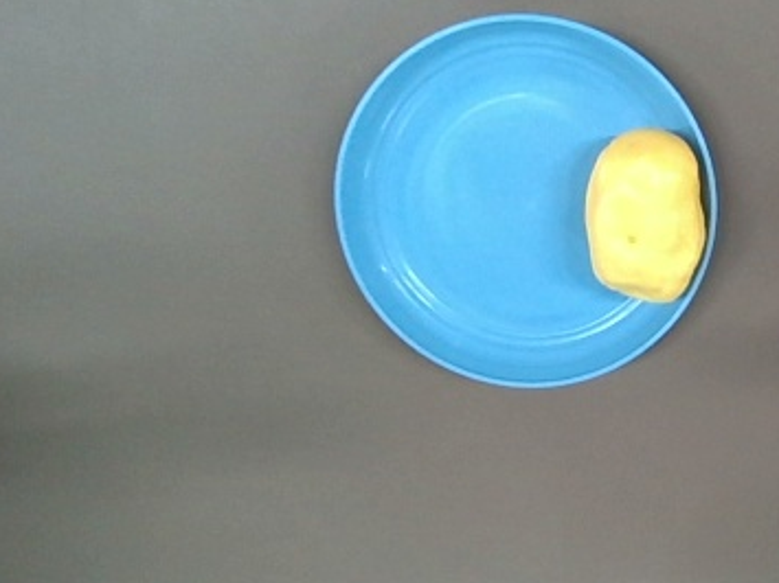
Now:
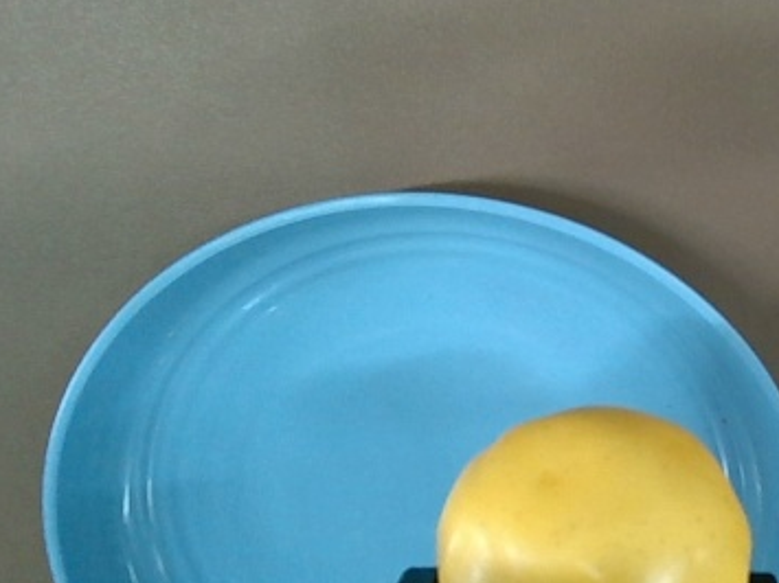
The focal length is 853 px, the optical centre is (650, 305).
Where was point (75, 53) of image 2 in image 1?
out of view
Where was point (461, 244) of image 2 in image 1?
[550, 49]
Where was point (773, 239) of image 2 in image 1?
[704, 62]
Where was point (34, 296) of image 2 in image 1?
[331, 66]
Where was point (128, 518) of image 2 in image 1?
[366, 185]
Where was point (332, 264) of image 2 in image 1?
[486, 55]
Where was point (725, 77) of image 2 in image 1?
out of view
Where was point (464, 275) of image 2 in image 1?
[550, 66]
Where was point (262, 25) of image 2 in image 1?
out of view
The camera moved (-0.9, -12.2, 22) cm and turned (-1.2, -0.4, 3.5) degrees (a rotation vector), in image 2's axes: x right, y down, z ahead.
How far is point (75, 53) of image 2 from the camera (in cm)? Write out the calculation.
Same point in image 1: out of view, so can't triangulate
Depth ≈ 20.2 cm
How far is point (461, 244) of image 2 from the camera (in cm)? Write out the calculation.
Same point in image 1: (550, 49)
Lens distortion: small
Without the rotation = (550, 49) rotated by (1.2, 0.4, -3.5) degrees = (539, 36)
Parallax in y = 36 - 244 = -208 px
Pixels from centre = 36 - 305 = -269 px
Depth = (focal length · move down - pixels from centre · move ahead) / parallax = (853 · (-12.2) - (-269) · 22) / (-208) = (-10406.6 - (-5918)) / (-208) = -4488.6 / (-208) = 21.6 cm
